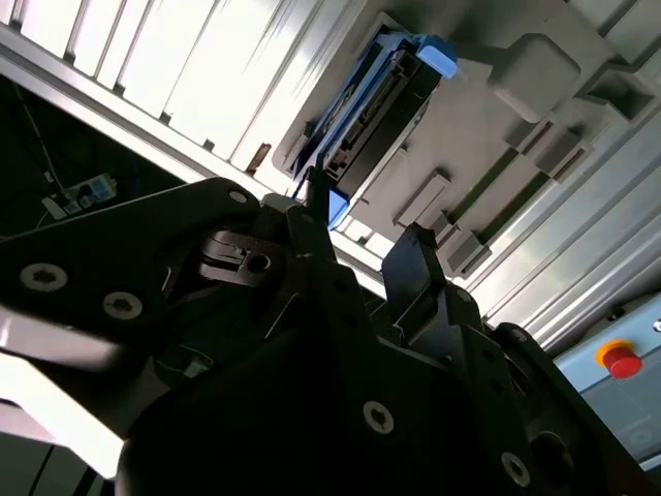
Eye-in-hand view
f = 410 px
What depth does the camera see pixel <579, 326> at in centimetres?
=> 42.5 centimeters.
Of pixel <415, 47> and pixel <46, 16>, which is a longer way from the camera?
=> Pixel <46, 16>.
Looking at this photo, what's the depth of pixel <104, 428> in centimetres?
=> 5.9 centimeters.
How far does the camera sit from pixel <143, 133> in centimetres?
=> 33.6 centimeters.
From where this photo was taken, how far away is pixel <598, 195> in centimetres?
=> 35.6 centimeters.
